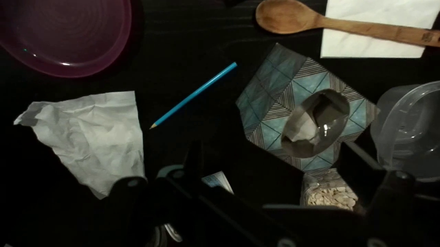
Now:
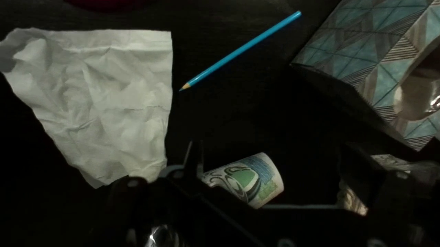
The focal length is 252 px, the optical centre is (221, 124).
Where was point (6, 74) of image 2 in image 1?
[33, 127]
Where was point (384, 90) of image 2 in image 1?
[271, 139]
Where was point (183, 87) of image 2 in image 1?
[151, 127]
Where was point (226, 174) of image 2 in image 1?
hidden
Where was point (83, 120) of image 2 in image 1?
[85, 153]
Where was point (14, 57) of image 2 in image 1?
[35, 117]
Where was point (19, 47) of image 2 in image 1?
[38, 111]
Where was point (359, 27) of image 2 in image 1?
[265, 84]
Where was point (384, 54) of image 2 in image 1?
[264, 114]
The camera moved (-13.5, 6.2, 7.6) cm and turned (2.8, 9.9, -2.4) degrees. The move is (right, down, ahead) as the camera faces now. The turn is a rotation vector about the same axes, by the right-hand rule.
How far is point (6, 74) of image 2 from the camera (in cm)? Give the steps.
Match in image 1: (33, 127)
Lens distortion: small
Without the rotation = (33, 127) rotated by (-2.8, -9.9, 2.4) degrees = (-46, 131)
Parallax in y = 131 - 74 = 57 px
Pixels from centre = 131 - 124 = 7 px
Depth = (focal length · move down - pixels from centre · move ahead) / parallax = (252 · 6.2 - 7 · 7.6) / 57 = (1562.4 - 53.2) / 57 = 1509.2 / 57 = 26.5 cm
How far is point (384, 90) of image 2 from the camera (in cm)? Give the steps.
Match in image 1: (271, 139)
Lens distortion: small
Without the rotation = (271, 139) rotated by (-2.8, -9.9, 2.4) degrees = (226, 152)
Parallax in x = 226 - 384 = -158 px
Pixels from centre = 226 - 221 = 5 px
Depth = (focal length · move right - pixels from centre · move ahead) / parallax = (252 · (-13.5) - 5 · 7.6) / (-158) = (-3402 - 38) / (-158) = -3440 / (-158) = 21.8 cm
